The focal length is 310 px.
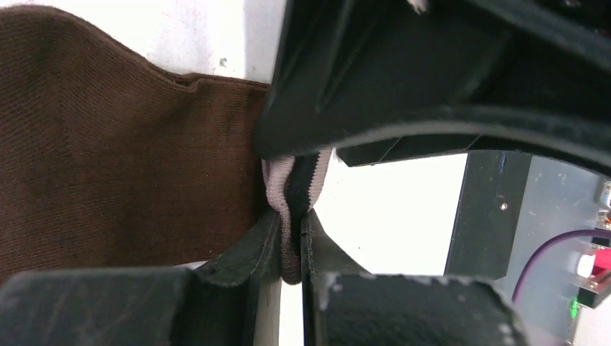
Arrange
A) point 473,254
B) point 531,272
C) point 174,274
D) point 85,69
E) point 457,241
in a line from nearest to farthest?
1. point 174,274
2. point 85,69
3. point 457,241
4. point 473,254
5. point 531,272

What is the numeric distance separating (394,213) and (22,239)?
0.201 m

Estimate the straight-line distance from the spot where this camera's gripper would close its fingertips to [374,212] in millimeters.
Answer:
83

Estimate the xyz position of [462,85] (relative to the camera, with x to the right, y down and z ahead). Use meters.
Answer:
(0.035, -0.020, 0.069)

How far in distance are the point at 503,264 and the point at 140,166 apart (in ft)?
1.287

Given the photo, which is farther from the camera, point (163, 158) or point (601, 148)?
point (163, 158)

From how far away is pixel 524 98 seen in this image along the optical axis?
0.061m

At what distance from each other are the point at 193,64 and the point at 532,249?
1.541ft

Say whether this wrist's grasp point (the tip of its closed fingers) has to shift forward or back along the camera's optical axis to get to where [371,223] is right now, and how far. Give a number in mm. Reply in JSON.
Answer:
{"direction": "forward", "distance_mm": 64}

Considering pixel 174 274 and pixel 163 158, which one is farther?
pixel 163 158

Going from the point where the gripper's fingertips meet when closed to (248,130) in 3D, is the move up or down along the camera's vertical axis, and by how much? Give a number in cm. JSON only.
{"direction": "up", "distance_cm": 3.8}

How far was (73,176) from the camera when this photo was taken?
4.19 inches

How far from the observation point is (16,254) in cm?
10.3

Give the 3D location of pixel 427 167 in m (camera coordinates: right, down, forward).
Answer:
(0.095, -0.007, 0.238)

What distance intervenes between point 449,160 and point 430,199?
0.120 ft

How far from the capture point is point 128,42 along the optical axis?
0.376 feet

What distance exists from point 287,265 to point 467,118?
8.7 centimetres

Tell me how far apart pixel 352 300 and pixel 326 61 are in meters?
0.082

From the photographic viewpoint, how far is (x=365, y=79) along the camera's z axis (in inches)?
3.55

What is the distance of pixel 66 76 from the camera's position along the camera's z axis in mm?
100

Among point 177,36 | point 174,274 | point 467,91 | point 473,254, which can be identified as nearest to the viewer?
point 174,274

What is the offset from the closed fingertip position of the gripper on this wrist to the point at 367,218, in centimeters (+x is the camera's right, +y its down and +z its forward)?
(4.8, 1.1, 6.0)

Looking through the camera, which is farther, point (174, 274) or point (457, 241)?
point (457, 241)

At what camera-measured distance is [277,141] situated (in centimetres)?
12.0

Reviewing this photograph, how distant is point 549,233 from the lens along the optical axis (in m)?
0.437

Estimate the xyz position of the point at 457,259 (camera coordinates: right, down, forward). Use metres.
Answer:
(0.146, 0.078, 0.293)

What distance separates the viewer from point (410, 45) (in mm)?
80
